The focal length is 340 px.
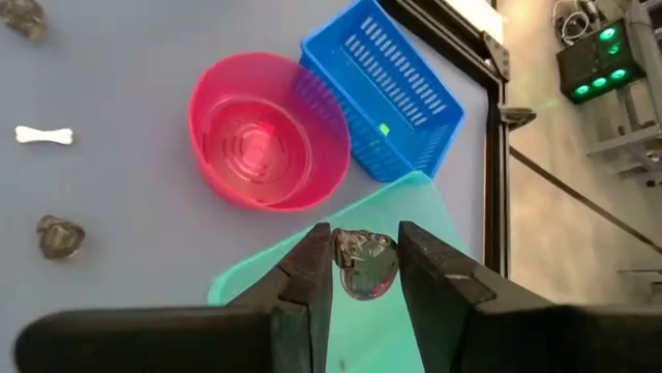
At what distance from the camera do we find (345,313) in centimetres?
26.9

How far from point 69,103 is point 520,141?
2.43 m

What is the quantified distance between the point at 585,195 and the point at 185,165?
2.97 m

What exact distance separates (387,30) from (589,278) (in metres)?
2.53

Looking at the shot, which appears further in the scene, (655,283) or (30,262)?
(655,283)

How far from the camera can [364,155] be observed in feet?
0.99

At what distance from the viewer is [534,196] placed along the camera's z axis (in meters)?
2.06

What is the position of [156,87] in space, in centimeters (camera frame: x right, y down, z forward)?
(-12.4, -7.1, 24.0)

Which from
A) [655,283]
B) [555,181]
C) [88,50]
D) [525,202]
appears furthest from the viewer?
[655,283]

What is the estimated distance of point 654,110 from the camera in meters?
2.60

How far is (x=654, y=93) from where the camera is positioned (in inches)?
94.31

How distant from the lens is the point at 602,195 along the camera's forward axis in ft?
8.51

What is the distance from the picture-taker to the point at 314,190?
0.26 meters

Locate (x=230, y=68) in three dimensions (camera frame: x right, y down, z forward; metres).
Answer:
(-0.069, -0.083, 0.235)

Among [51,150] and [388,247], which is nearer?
[388,247]

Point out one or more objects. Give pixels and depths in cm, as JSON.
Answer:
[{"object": "teal bin", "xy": [352, 310], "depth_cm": 27.2}, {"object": "dark grey trinket", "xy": [364, 263], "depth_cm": 9.7}]

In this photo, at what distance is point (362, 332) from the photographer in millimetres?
272

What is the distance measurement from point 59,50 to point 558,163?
279.4 cm
